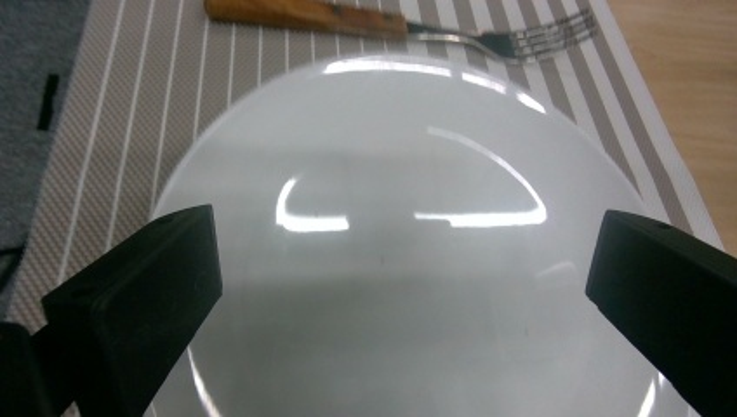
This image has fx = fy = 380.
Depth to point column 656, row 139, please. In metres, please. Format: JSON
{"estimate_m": 0.210}
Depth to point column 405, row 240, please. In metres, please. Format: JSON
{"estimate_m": 0.153}
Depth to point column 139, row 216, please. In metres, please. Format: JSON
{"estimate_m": 0.140}
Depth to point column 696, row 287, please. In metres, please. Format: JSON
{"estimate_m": 0.065}
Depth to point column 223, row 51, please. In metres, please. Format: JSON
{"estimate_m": 0.177}
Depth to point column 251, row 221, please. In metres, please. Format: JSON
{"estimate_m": 0.141}
